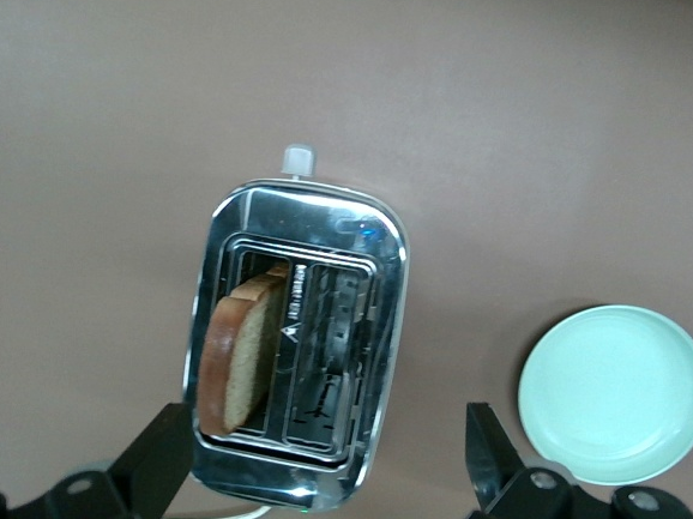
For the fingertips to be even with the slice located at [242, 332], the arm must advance 144 millimetres.
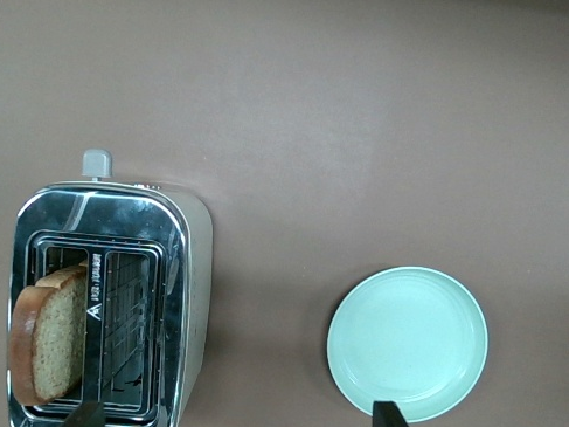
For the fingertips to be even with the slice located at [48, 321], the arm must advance 191 millimetres.
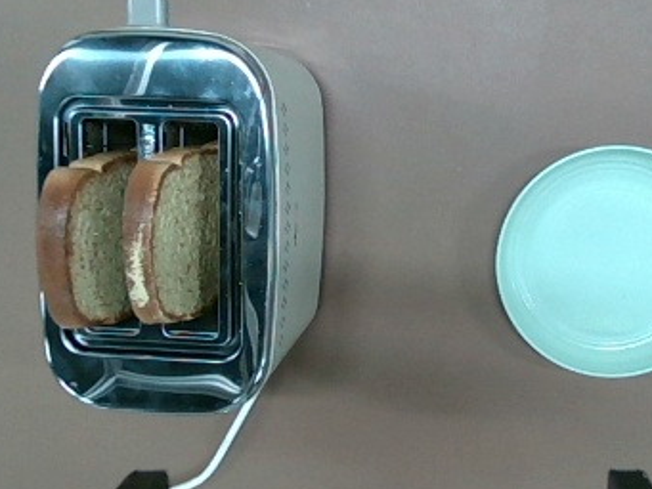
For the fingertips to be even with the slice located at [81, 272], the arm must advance 273 millimetres.
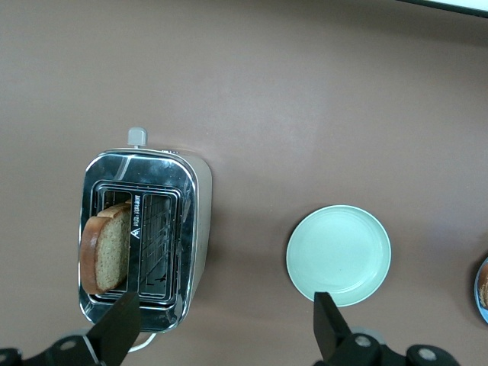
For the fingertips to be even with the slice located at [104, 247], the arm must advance 190 millimetres.
